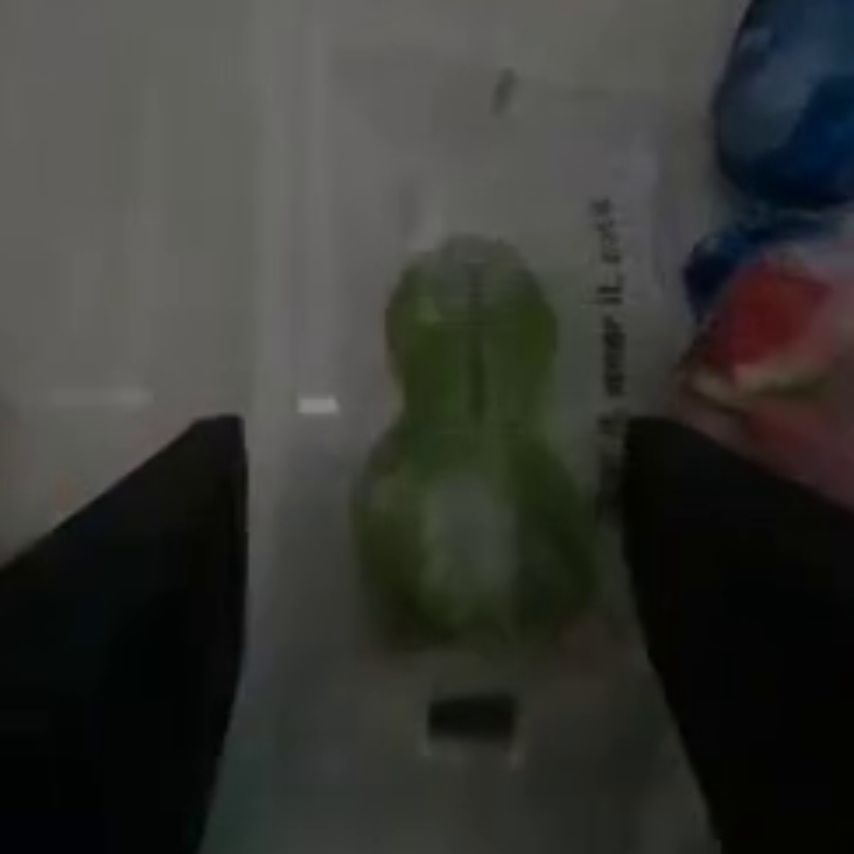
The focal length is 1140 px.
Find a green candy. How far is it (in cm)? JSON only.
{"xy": [474, 512], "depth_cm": 11.5}
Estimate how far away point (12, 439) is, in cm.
13.2
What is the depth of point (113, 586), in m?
0.071
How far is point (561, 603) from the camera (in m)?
0.114
